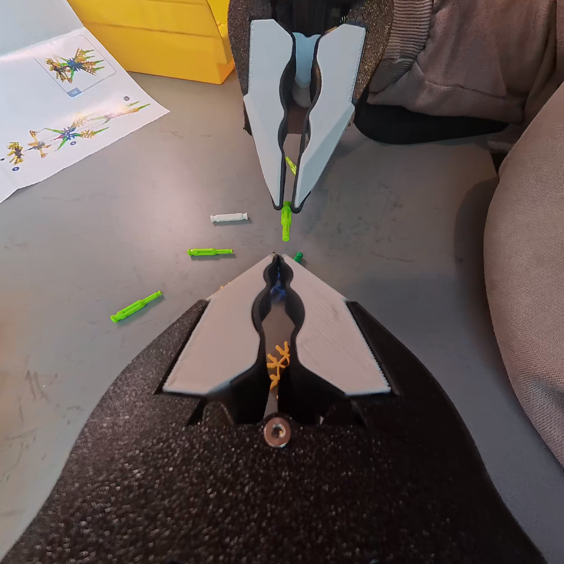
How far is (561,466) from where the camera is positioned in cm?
13.1

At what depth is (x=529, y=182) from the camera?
158 millimetres

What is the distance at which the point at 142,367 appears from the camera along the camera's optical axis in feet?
0.230

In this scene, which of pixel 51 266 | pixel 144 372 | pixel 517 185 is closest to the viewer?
pixel 144 372

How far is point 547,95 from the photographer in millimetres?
219

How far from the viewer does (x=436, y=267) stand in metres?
0.191

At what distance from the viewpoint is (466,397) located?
0.487 feet

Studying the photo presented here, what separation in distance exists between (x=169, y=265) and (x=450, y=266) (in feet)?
0.755

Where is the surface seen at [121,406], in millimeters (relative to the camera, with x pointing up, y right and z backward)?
(-32, -41, -60)

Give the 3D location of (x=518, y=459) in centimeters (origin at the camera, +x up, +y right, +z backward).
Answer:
(-10.0, 13.3, -13.3)

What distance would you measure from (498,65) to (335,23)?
0.192 meters

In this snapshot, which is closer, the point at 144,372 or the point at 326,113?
the point at 144,372

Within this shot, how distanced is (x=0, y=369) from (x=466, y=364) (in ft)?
1.031

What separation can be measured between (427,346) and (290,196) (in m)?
0.175

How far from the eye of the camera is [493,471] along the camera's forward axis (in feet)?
0.430

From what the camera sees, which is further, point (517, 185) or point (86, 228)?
point (86, 228)

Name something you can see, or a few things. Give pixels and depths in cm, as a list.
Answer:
- printed sheet [61, 107]: 28.2 cm
- white rod [228, 217]: 21.3 cm

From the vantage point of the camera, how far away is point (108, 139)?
27.6 centimetres
